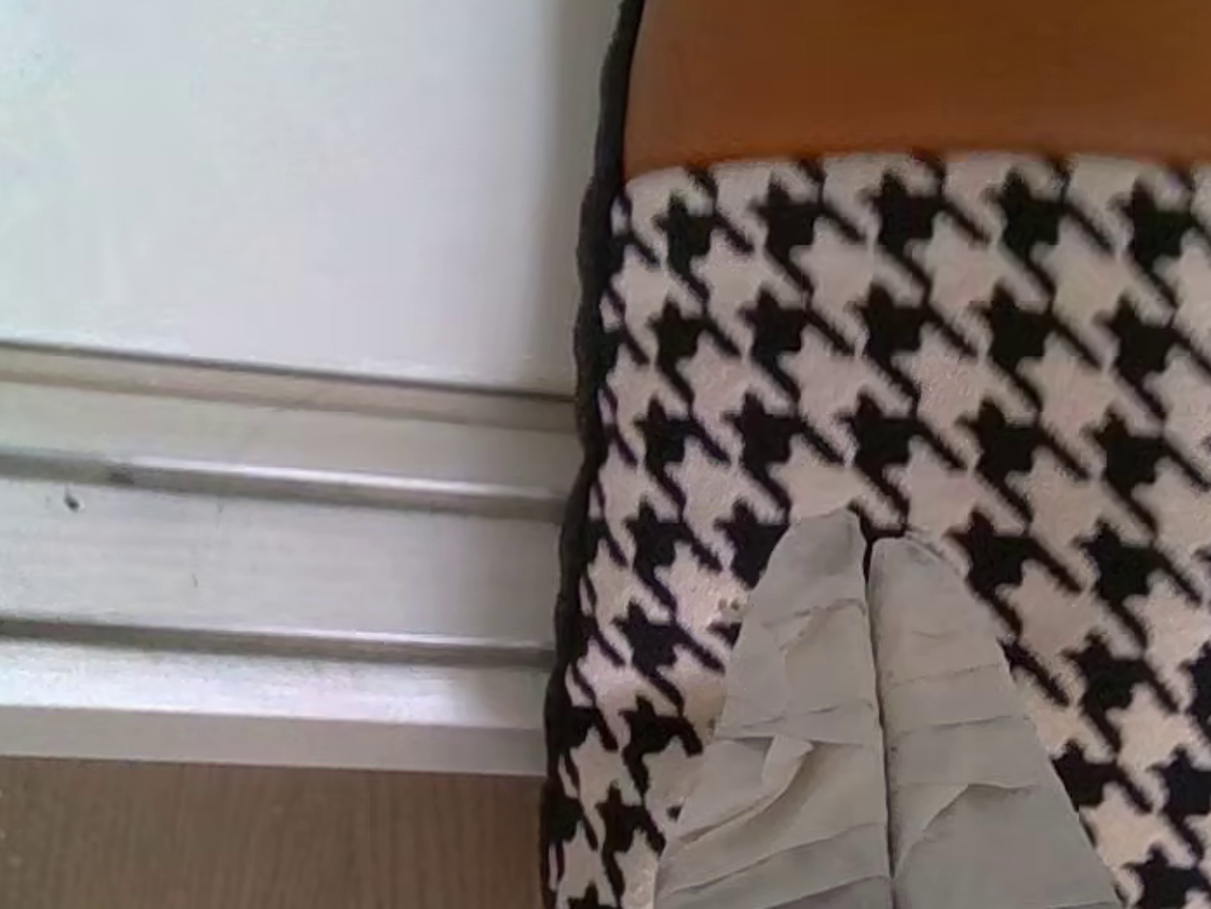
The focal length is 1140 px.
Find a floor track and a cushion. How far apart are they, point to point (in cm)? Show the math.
Floor track: pixel (188, 560), depth ≈ 28.7 cm
Cushion: pixel (1196, 663), depth ≈ 21.6 cm
Offset in the image plane ≈ 22.9 cm
Depth offset = 28.7 - 21.6 = 7.1 cm
Distance = √(offset in the image plane² + depth offset²) = √(22.9² + 7.1²) = 24.0 cm
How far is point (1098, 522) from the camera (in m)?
0.210
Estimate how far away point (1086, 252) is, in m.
0.208
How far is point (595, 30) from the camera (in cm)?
28.2
